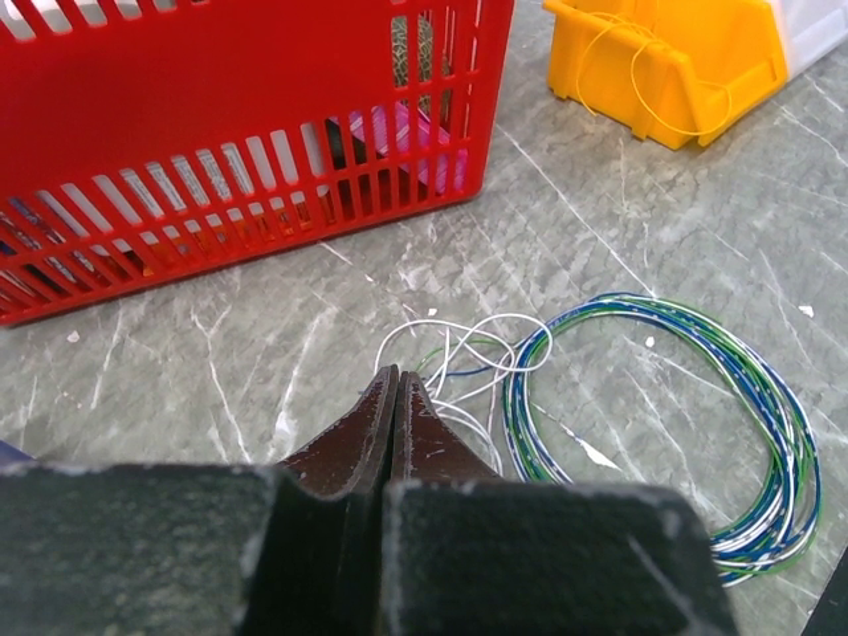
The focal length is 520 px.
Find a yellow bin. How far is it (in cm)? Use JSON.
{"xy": [676, 69], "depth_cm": 38.3}
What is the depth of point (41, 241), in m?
0.32
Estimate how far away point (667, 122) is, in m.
0.42
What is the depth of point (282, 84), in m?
0.28
